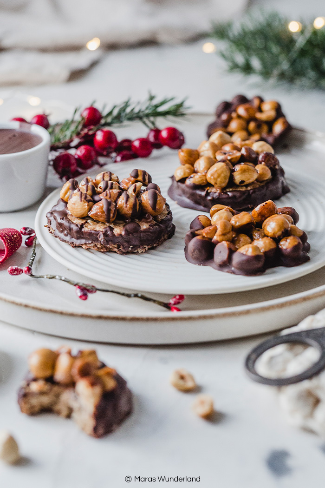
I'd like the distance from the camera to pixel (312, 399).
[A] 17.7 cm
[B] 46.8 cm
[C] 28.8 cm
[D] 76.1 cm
C
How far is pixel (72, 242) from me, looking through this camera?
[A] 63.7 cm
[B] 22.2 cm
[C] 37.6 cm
C
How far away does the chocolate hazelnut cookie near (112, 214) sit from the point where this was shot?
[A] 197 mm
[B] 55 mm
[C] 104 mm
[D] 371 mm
D
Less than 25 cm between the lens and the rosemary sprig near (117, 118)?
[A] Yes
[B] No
B
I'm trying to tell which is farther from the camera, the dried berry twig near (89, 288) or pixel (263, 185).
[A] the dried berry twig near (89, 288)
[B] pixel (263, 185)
B
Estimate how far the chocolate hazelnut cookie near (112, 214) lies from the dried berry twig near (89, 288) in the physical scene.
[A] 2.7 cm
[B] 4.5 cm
B
